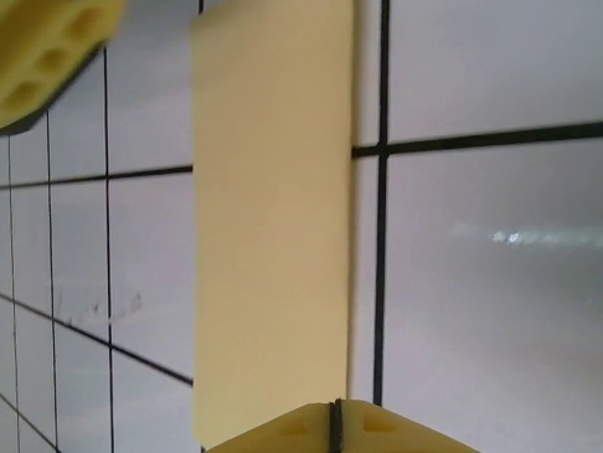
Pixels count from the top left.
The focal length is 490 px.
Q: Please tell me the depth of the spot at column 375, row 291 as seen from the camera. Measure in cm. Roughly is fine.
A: 15 cm from the camera.
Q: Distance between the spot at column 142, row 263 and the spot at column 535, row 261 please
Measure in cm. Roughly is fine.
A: ~20 cm
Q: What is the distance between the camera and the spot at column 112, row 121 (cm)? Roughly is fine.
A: 29 cm.
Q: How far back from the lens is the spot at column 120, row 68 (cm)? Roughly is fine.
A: That's 28 cm.
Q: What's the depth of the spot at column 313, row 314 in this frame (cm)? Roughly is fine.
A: Somewhere near 17 cm.
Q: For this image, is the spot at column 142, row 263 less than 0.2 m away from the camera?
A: No.
